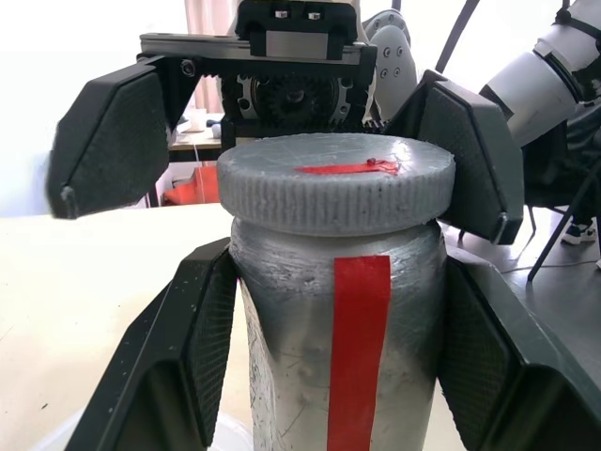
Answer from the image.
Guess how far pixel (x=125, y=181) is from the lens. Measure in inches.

3 in

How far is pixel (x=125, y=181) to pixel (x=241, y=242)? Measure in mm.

29 mm

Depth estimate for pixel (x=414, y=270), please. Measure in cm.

7 cm

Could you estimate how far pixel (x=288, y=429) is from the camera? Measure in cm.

8 cm

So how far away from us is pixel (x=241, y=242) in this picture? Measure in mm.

77 mm

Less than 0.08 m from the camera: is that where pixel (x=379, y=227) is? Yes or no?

yes

